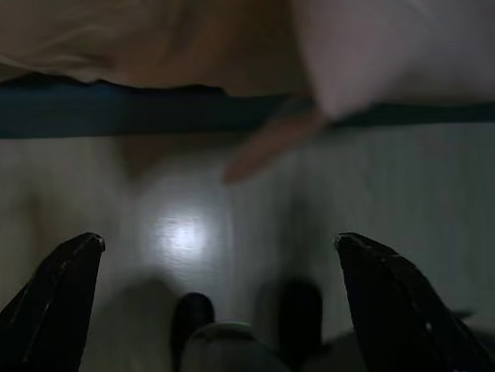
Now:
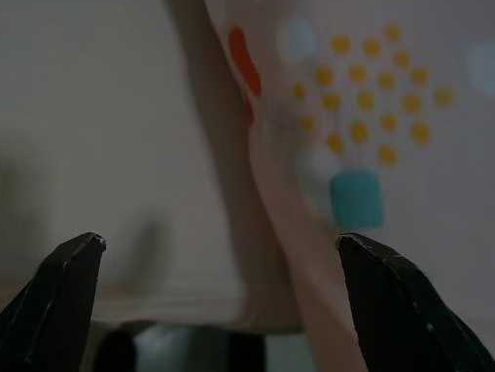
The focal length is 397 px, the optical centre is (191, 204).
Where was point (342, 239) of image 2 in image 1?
on the gripper
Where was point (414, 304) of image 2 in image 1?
on the gripper
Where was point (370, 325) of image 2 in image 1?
on the gripper
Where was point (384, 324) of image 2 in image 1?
on the gripper
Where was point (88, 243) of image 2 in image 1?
on the gripper
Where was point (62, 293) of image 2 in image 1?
on the gripper
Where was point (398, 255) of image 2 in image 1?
on the gripper
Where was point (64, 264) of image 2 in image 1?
on the gripper
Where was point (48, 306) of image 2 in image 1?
on the gripper
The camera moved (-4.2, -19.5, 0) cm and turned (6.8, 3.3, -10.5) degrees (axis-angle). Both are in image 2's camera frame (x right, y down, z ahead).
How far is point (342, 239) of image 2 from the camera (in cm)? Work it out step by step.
Same point in image 1: it moves with the camera, so can't triangulate
Estimated depth ≈ 11.1 cm
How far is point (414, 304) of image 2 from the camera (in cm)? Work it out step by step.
Same point in image 1: it moves with the camera, so can't triangulate
Estimated depth ≈ 7.5 cm
